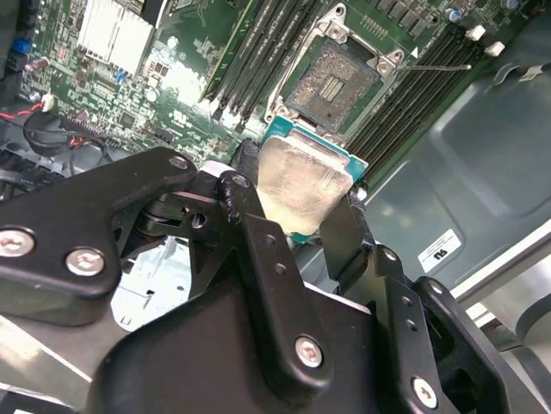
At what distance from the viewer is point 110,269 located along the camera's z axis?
0.06 m

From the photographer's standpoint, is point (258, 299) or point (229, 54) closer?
point (258, 299)

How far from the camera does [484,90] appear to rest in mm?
259

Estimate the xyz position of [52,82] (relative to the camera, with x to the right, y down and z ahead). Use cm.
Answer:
(-17.9, -9.9, 27.3)

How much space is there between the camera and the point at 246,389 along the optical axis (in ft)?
0.19

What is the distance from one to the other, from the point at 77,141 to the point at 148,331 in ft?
0.95

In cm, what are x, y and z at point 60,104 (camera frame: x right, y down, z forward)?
(-17.9, -8.4, 28.4)

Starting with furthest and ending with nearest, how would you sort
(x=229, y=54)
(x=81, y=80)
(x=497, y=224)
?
(x=81, y=80) → (x=229, y=54) → (x=497, y=224)

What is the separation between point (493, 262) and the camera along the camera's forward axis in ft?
0.58

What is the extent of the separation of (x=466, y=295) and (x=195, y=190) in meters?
0.16

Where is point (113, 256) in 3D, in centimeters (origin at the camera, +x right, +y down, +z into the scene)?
(-3.0, 1.0, 6.4)

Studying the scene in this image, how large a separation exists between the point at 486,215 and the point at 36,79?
344 millimetres

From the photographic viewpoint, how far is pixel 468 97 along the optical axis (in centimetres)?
27.0

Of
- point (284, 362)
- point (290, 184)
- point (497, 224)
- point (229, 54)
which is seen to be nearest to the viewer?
point (284, 362)

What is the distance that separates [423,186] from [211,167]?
7.87 inches

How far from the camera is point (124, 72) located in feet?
0.88

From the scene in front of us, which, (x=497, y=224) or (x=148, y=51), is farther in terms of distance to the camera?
(x=148, y=51)

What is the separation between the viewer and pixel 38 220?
0.06 meters

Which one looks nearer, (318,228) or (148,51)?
(318,228)

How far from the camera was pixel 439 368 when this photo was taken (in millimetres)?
98

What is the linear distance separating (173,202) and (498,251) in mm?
172

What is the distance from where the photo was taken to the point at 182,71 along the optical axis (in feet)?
0.88

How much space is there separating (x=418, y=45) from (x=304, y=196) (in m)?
0.18
